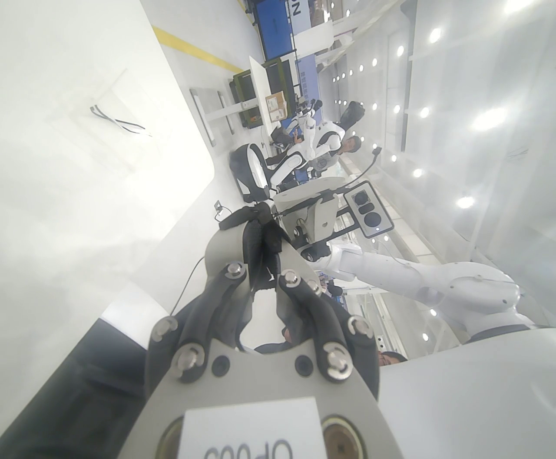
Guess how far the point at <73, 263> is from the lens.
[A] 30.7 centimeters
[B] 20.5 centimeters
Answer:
B
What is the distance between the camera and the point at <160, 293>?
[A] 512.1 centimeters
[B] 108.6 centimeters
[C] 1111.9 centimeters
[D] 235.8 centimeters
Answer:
B
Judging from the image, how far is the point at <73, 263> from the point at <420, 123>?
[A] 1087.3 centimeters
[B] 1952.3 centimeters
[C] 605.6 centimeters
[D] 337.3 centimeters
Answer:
C
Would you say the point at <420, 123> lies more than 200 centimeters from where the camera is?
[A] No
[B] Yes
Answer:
B
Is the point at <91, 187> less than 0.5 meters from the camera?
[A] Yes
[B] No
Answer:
A
